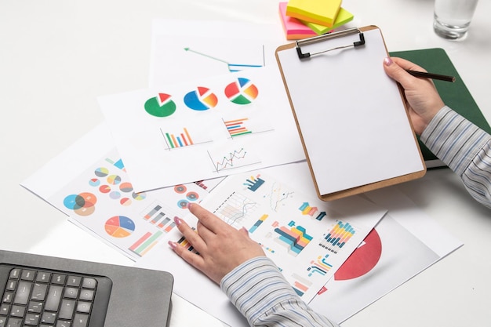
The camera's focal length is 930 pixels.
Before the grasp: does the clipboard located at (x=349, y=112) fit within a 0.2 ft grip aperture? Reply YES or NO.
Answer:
NO
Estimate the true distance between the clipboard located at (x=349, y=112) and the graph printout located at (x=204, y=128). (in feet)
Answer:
approximately 0.8 ft
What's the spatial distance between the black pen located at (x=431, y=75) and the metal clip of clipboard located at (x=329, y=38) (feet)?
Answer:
approximately 0.5 ft
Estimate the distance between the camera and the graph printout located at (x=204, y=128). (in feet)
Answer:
approximately 4.7 ft
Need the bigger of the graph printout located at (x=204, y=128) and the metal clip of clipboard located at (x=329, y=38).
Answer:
the graph printout
